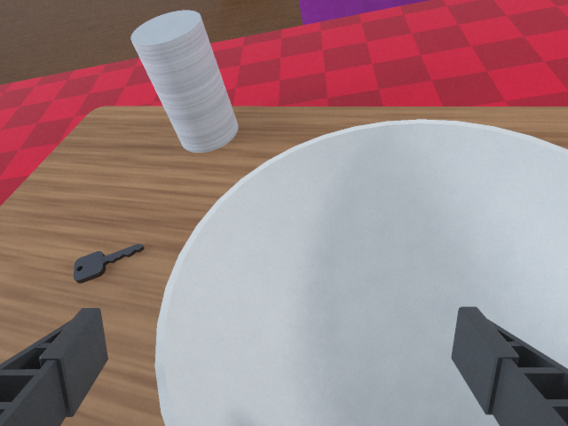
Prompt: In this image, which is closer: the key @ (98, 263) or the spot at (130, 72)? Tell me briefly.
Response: The key @ (98, 263) is the nearer one.

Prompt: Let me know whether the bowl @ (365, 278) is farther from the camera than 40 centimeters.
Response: No

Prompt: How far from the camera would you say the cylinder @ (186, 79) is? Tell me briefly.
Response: Close to 27.9 centimeters.

